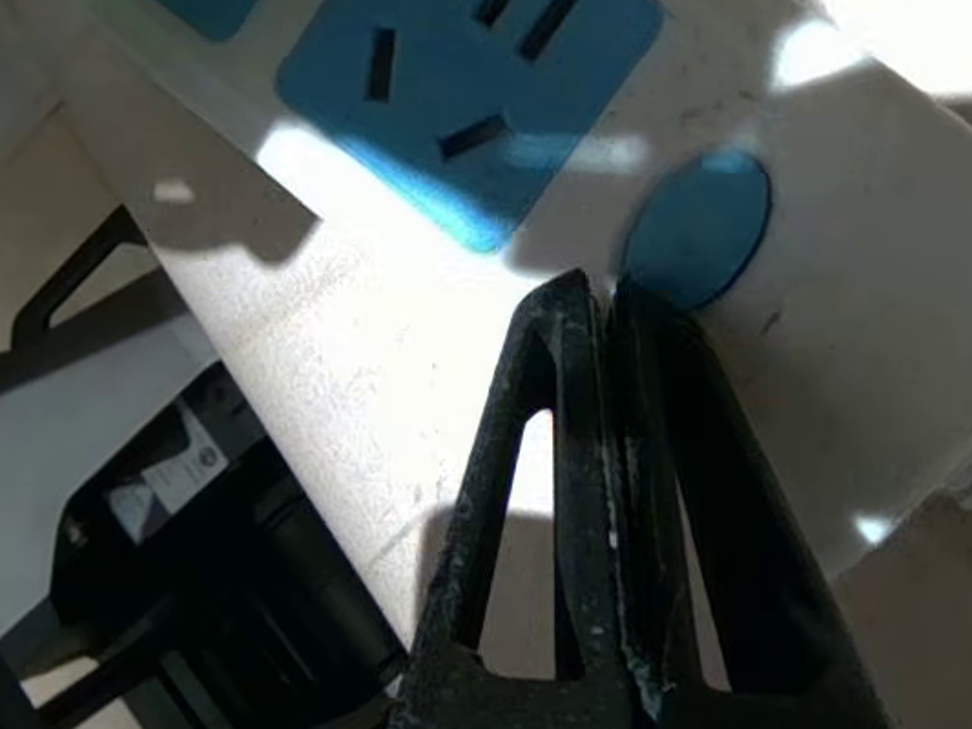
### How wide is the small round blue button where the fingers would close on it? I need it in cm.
1.3 cm

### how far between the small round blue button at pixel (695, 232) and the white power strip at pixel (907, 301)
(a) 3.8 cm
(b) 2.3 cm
(b) 2.3 cm

